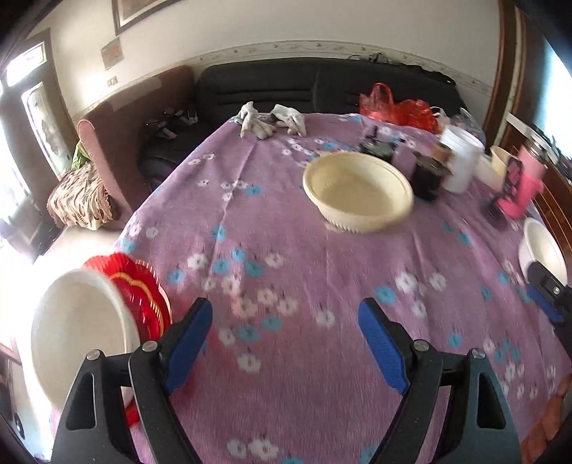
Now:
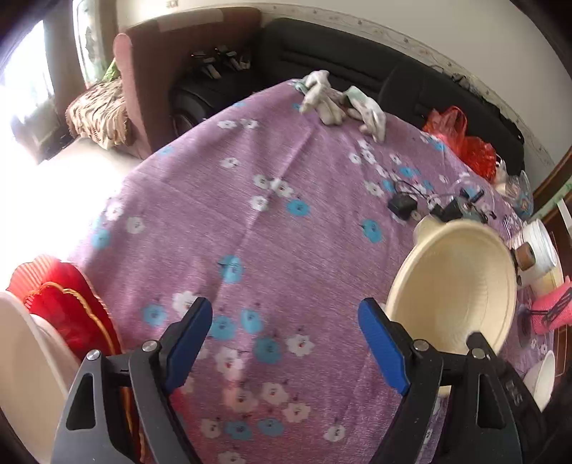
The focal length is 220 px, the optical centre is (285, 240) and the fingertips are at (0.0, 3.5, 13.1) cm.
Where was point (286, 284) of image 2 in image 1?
[255, 229]
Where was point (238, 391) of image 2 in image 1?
[240, 302]
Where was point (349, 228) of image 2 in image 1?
[290, 190]
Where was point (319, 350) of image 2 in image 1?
[289, 259]
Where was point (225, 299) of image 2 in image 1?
[219, 249]
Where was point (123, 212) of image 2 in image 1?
[142, 228]
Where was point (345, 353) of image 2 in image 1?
[310, 257]
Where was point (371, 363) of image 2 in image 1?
[333, 260]
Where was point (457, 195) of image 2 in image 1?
[364, 141]
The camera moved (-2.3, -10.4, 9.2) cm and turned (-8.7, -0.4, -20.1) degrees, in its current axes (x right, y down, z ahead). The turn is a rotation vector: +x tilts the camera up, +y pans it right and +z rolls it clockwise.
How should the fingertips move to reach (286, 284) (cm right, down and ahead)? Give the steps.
Same point in image 1: (255, 229)
Lens distortion: small
With the camera's turn undone = (255, 229) rotated by (8.7, 0.4, 20.1) degrees = (267, 186)
Parallax in y = 186 − 284 = -98 px
Pixels from centre = 186 − 240 = -54 px
Depth = (focal length × move down − pixels from centre × move ahead) ÷ parallax = (220 × (-10.4) − (-54) × 9.2) ÷ (-98) = (-2288 − (-496.8)) ÷ (-98) = -1791.2 ÷ (-98) = 18.3 cm
Right of the camera = (x − centre x) × depth ÷ focal length = (286 − 285) × 18.3 ÷ 220 = 0.1 cm
Down from the camera = (y − centre y) × depth ÷ focal length = (284 − 240) × 18.3 ÷ 220 = 3.7 cm
Offset = (right, down, depth) − fingertips = (0.1, 3.7, 18.3) − (0.0, 3.5, 13.1) = (0.1, 0.2, 5.2) cm
Between the fingers? no
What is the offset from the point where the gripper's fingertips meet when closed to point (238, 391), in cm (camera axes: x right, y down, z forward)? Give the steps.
Same point in image 1: (240, 302)
Lens distortion: too large to triangulate
Depth ≈ 13.6 cm
Right of the camera ≈ -3.6 cm
Down from the camera ≈ 11.5 cm
Offset = (right, down, depth) − fingertips = (-3.6, 11.5, 13.6) − (0.0, 3.5, 13.1) = (-3.6, 8.0, 0.5) cm
Between the fingers? no
